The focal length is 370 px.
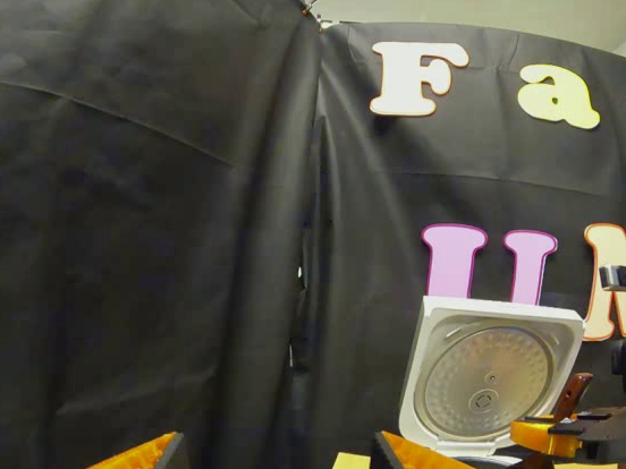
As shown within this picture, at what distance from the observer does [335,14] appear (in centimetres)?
107.8

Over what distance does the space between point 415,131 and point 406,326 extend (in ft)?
1.861

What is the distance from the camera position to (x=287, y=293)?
0.752 metres

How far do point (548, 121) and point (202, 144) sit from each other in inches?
33.84

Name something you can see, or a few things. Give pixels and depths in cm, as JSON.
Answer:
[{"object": "open rice cooker", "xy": [482, 399], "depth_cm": 40.9}]

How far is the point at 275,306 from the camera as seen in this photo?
724 millimetres

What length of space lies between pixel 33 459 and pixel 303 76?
3.432 feet

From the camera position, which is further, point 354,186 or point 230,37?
point 354,186

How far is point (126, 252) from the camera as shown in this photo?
15.15 inches

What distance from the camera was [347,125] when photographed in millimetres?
944

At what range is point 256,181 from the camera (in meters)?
0.736

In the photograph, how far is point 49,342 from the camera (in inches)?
10.89

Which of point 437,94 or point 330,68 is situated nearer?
point 437,94

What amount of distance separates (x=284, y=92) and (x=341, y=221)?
0.392 metres

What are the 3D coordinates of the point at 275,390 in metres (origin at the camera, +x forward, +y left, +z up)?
(0.706, 0.078, -0.378)

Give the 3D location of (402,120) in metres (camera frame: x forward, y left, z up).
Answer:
(0.930, -0.245, 0.357)

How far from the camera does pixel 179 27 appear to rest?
42.9 cm

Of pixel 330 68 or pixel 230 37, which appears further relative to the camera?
pixel 330 68
